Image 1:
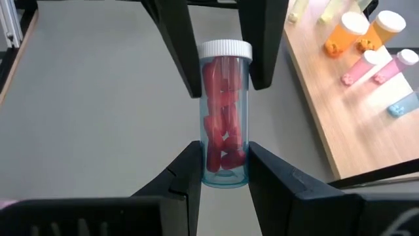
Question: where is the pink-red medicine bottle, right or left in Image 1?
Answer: right

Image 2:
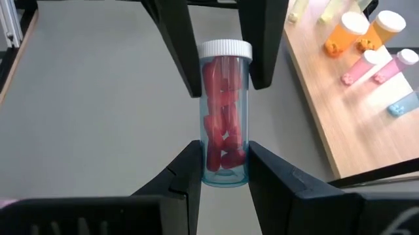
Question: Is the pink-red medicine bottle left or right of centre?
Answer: right

